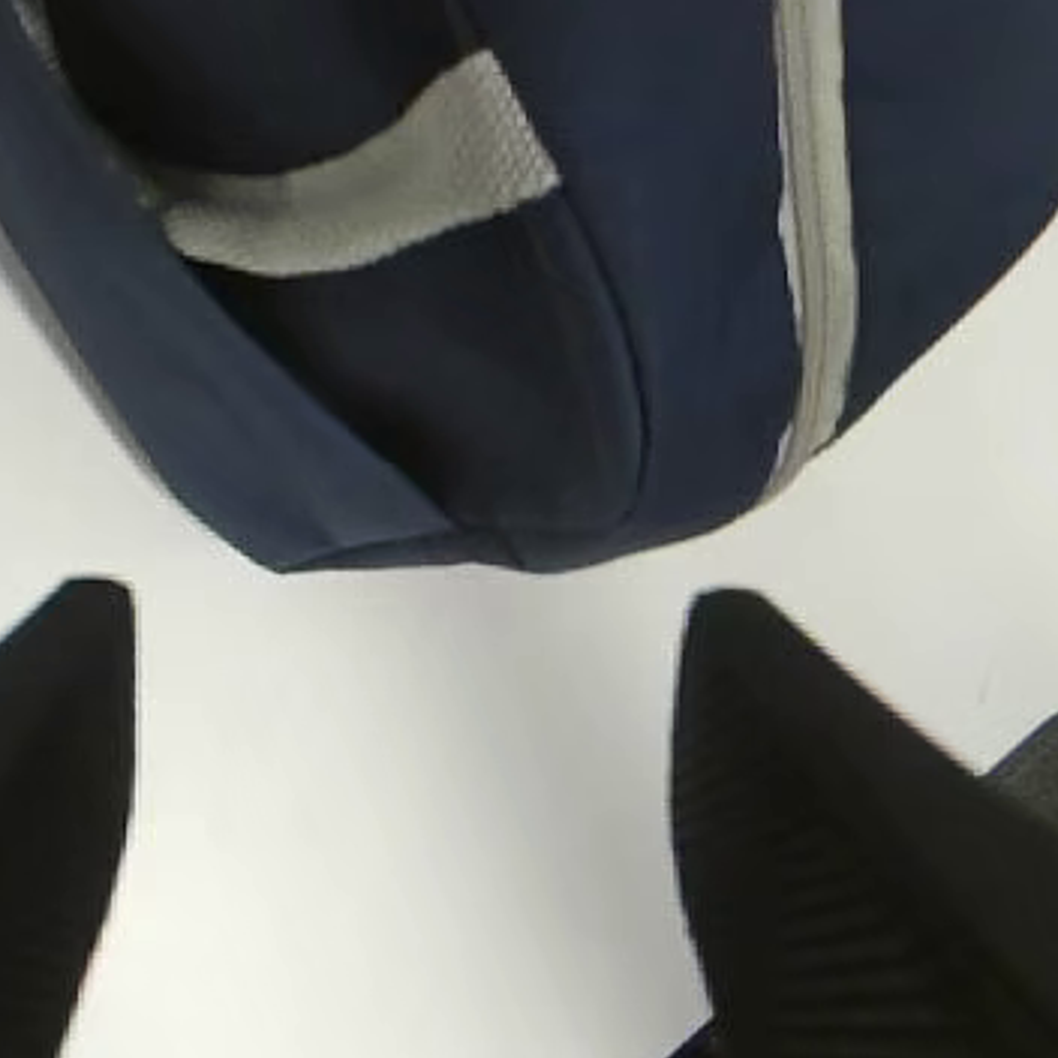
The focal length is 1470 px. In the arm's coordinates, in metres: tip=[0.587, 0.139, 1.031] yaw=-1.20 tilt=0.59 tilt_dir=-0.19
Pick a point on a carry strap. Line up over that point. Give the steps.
Carry strap: at (341, 205)
Going straight down, the gripper lands at: (49, 613)
Gap right in the picture ≈ 0.028 m
Gap up in the picture ≈ 0.074 m
Picture right, in the arm's axes = (cos(yaw), sin(yaw)) = (cos(-1.20), sin(-1.20)) = (0.362, -0.932)
Picture up, in the arm's axes = (-sin(yaw), cos(yaw)) = (0.932, 0.362)
Move = gap right · picture right + gap up · picture up = 0.028 · (0.362, -0.932) + 0.074 · (0.932, 0.362) = (0.079, 0.001) m
Goal = tip + move = (0.587, 0.139) + (0.079, 0.001) = (0.666, 0.140) m
Distance to move = √(0.079² + 0.001²) = 0.079 m
Already lined up (within 0.02 m)? 0.079 ≥ 0.02, so no
